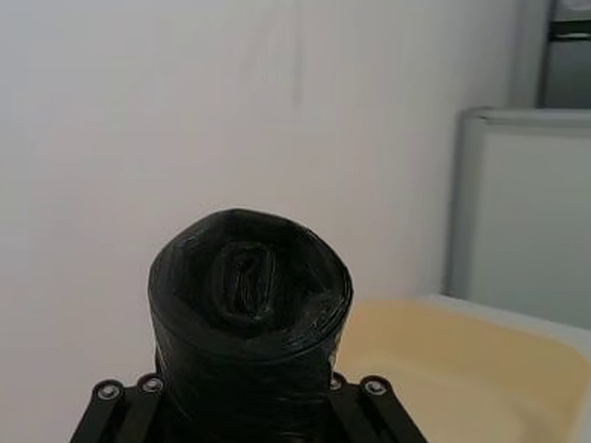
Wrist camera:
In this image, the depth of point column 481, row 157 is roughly 35 inches.
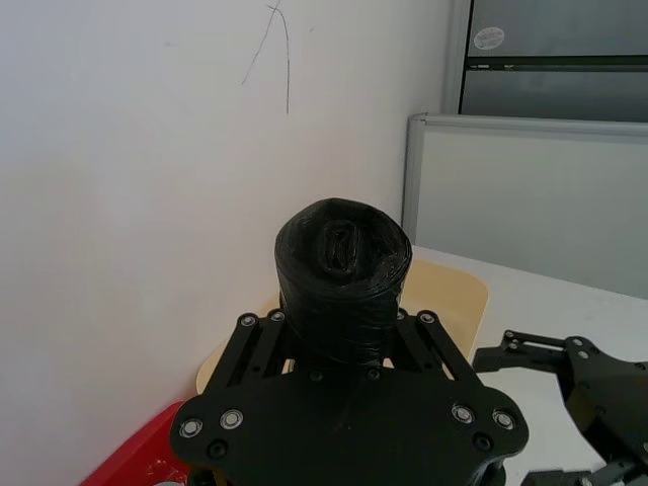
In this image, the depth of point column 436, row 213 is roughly 34 inches.
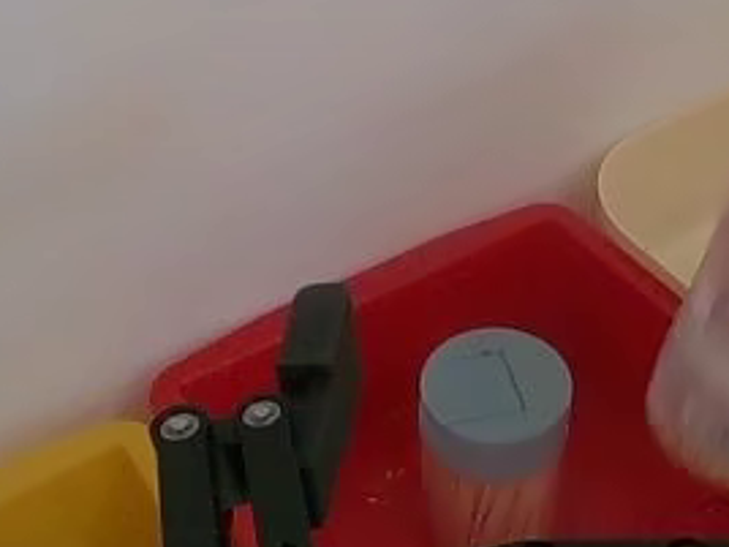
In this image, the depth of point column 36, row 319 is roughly 14 inches.
